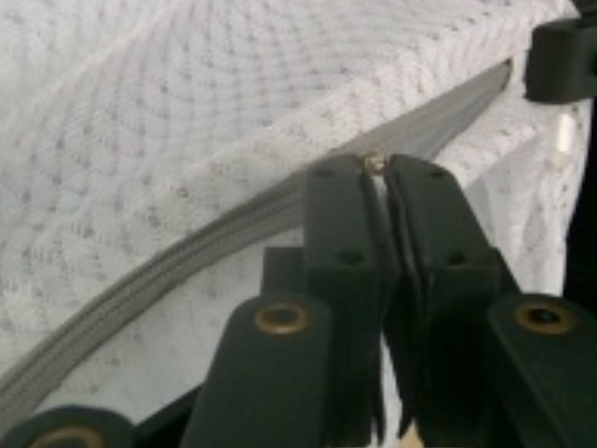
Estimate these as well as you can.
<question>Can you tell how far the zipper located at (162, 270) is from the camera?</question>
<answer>116 millimeters</answer>
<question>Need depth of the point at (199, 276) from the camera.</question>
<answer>124 millimeters</answer>
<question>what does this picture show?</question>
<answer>a black gripper with its jaws nearly closed in front of white textured fabric with a grey zipper running across it.</answer>
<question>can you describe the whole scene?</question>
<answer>a black two-jawed gripper reaches up from the bottom of the view, with a small metallic bit showing between its tips. behind it is white patterned fabric with a curved grey zipper running diagonally from the lower left to the upper right. the right edge of the view is dark, with a black part sticking in near the top.</answer>
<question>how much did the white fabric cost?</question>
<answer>can't tell from the photo</answer>
